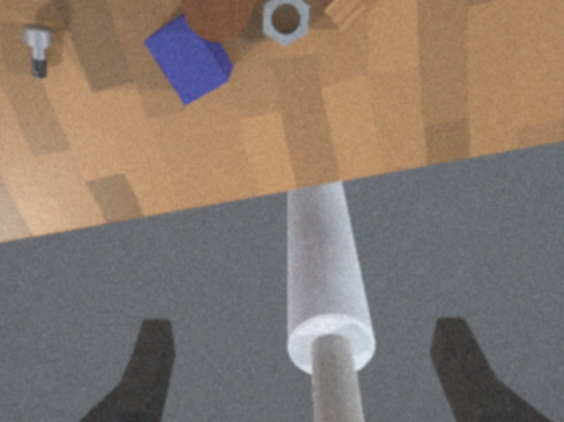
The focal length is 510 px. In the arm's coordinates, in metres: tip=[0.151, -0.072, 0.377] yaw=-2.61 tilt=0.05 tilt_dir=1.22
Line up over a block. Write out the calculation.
Block: at (189, 60)
Where the gripper would land: (292, 74)
Offset right in the image ≈ -0.073 m
Offset up in the image ≈ 0.021 m
Image right, in the arm's axes = (cos(yaw), sin(yaw)) = (cos(-2.61), sin(-2.61)) = (-0.862, -0.507)
Image up, in the arm's axes = (-sin(yaw), cos(yaw)) = (0.507, -0.862)
Move = offset right · image right + offset up · image up = -0.073 · (-0.862, -0.507) + 0.021 · (0.507, -0.862) = (0.074, 0.019) m
New position = tip + move = (0.151, -0.072) + (0.074, 0.019) = (0.225, -0.053) m
Distance to move = √(0.074² + 0.019²) = 0.076 m
Lined up to begin with (within 0.02 m)? 0.076 ≥ 0.02, so no
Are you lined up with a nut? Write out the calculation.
Nut: at (278, 33)
Where the gripper would land: (292, 74)
Offset right in the image ≈ -0.011 m
Offset up in the image ≈ 0.034 m
Image right, in the arm's axes = (cos(yaw), sin(yaw)) = (cos(-2.61), sin(-2.61)) = (-0.862, -0.507)
Image up, in the arm's axes = (-sin(yaw), cos(yaw)) = (0.507, -0.862)
Move = offset right · image right + offset up · image up = -0.011 · (-0.862, -0.507) + 0.034 · (0.507, -0.862) = (0.027, -0.024) m
New position = tip + move = (0.151, -0.072) + (0.027, -0.024) = (0.178, -0.096) m
Distance to move = √(0.027² + (-0.024)²) = 0.036 m
Lined up (within 0.02 m)? 0.036 ≥ 0.02, so no
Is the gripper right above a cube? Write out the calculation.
Cube: at (347, 8)
Where the gripper would land: (292, 74)
Offset right in the image ≈ 0.037 m
Offset up in the image ≈ 0.050 m
Image right, in the arm's axes = (cos(yaw), sin(yaw)) = (cos(-2.61), sin(-2.61)) = (-0.862, -0.507)
Image up, in the arm's axes = (-sin(yaw), cos(yaw)) = (0.507, -0.862)
Move = offset right · image right + offset up · image up = 0.037 · (-0.862, -0.507) + 0.050 · (0.507, -0.862) = (-0.007, -0.062) m
New position = tip + move = (0.151, -0.072) + (-0.007, -0.062) = (0.144, -0.134) m
Distance to move = √((-0.007)² + (-0.062)²) = 0.062 m
Lined up (within 0.02 m)? 0.062 ≥ 0.02, so no
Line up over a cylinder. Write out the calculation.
Cylinder: at (220, 0)
Where the gripper would land: (292, 74)
Offset right in the image ≈ -0.045 m
Offset up in the image ≈ 0.064 m
Image right, in the arm's axes = (cos(yaw), sin(yaw)) = (cos(-2.61), sin(-2.61)) = (-0.862, -0.507)
Image up, in the arm's axes = (-sin(yaw), cos(yaw)) = (0.507, -0.862)
Move = offset right · image right + offset up · image up = -0.045 · (-0.862, -0.507) + 0.064 · (0.507, -0.862) = (0.071, -0.032) m
New position = tip + move = (0.151, -0.072) + (0.071, -0.032) = (0.222, -0.104) m
Distance to move = √(0.071² + (-0.032)²) = 0.078 m
Lined up to begin with (within 0.02 m)? 0.078 ≥ 0.02, so no
